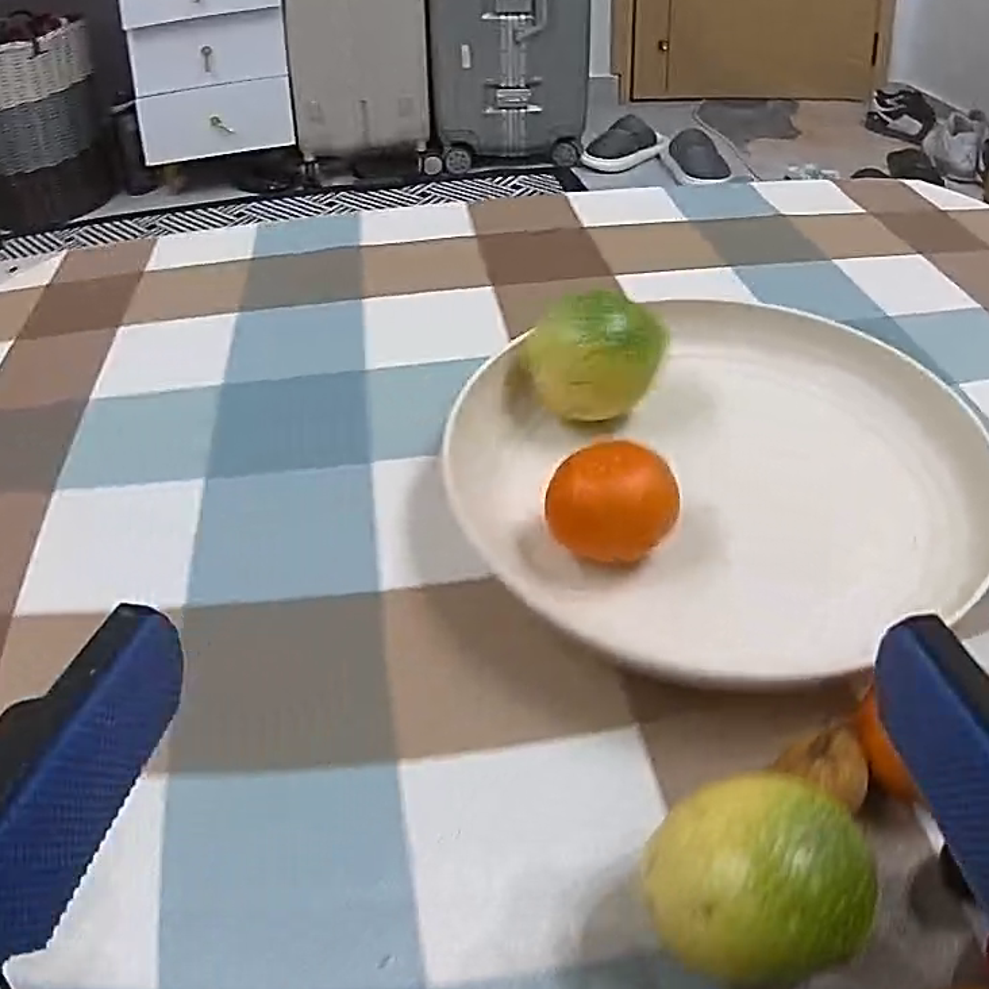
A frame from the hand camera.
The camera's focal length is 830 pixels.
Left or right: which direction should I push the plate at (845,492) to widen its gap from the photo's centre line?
right
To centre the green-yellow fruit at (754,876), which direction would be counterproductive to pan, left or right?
left
